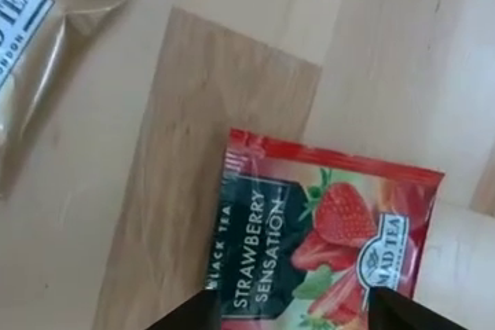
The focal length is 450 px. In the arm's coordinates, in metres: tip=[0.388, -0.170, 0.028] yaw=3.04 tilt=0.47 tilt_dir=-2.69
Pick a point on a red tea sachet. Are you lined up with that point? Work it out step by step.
Red tea sachet: at (326, 260)
Where the gripper would land: (257, 287)
Gap right in the picture ≈ 0.022 m
Gap up in the picture ≈ 0.007 m
Picture right, in the arm's axes = (cos(yaw), sin(yaw)) = (cos(3.04), sin(3.04)) = (-0.995, 0.101)
Picture up, in the arm's axes = (-sin(yaw), cos(yaw)) = (-0.101, -0.995)
Move = gap right × picture right + gap up × picture up = 0.022 × (-0.995, 0.101) + 0.007 × (-0.101, -0.995) = (-0.023, -0.005) m
Target = tip + move = (0.388, -0.170) + (-0.023, -0.005) = (0.365, -0.175) m
Distance to move = √((-0.023)² + (-0.005)²) = 0.024 m
Lined up (within 0.02 m)? 0.024 ≥ 0.02, so no
